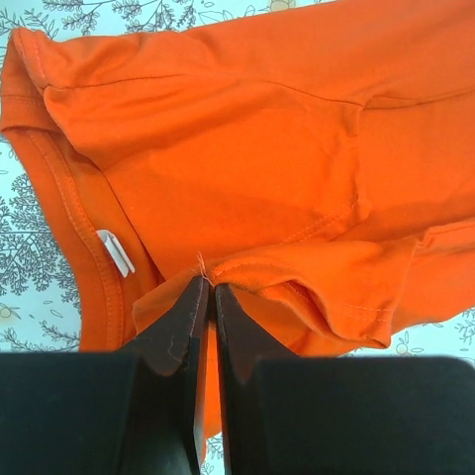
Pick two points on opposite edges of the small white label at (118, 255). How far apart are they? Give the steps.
Real size: about 3.1 cm
Edge pixels: (103, 229), (128, 272)
Size in the image = sqrt((128 - 103)^2 + (272 - 229)^2) = 50 px
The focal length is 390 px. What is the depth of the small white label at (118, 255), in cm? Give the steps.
Distance = focal length * real size / size in the image = 390 * 3.1 / 50 = 24.2 cm
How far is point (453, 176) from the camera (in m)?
0.293
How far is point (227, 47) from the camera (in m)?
0.258
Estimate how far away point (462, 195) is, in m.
0.295
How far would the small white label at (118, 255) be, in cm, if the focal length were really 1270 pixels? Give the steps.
Distance = focal length * real size / size in the image = 1270 * 3.1 / 50 = 78.7 cm
